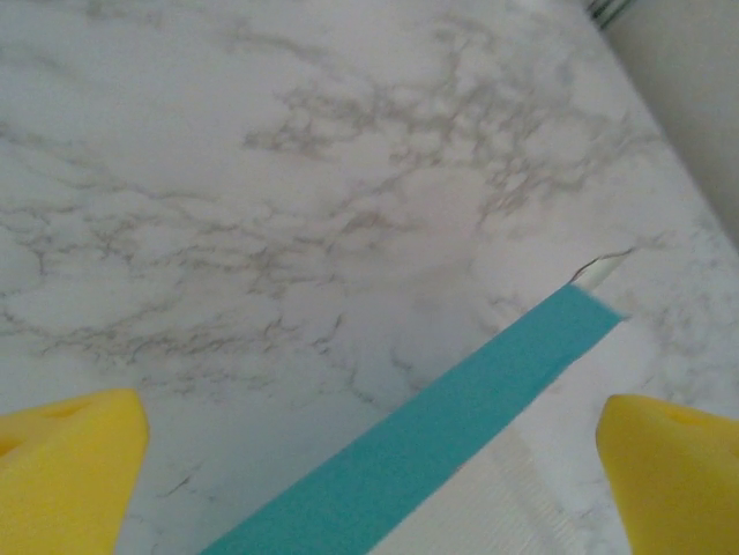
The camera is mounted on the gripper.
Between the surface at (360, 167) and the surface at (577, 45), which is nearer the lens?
surface at (360, 167)

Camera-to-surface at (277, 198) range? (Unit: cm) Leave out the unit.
30.9

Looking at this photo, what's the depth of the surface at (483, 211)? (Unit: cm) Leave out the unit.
39.0

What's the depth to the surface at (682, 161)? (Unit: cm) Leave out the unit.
60.1

